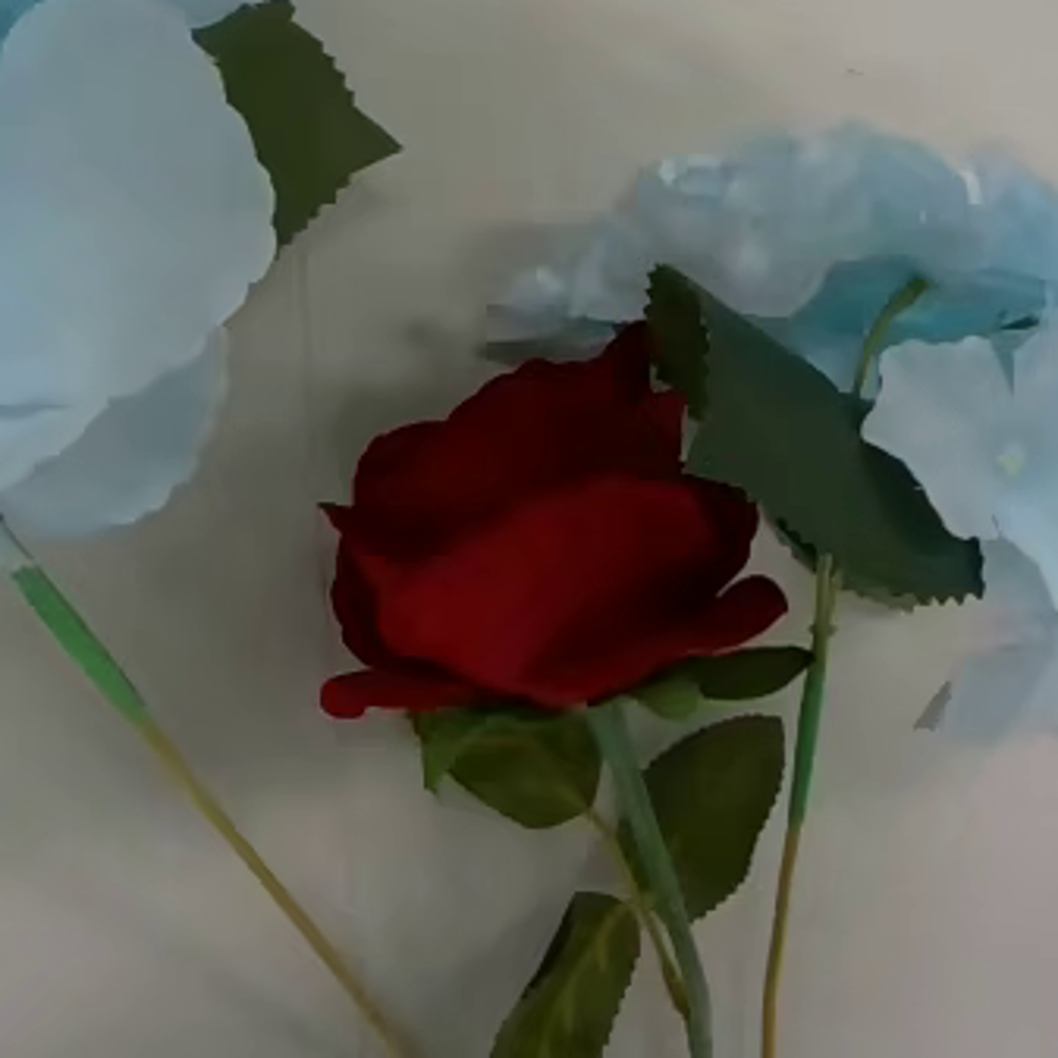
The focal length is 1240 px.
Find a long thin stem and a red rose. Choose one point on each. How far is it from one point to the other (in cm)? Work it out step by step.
Long thin stem: pixel (607, 726), depth ≈ 25.8 cm
Red rose: pixel (544, 532), depth ≈ 20.9 cm
Gap in the image plane ≈ 5.0 cm
Depth gap = 25.8 − 20.9 = 4.9 cm
Distance = √(gap in the image plane² + depth gap²) = √(5.0² + 4.9²) = 7.0 cm
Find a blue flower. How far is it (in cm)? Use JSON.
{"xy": [1047, 450], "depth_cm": 22.6}
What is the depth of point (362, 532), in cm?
22.3
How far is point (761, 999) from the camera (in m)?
0.303
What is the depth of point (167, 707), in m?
0.246
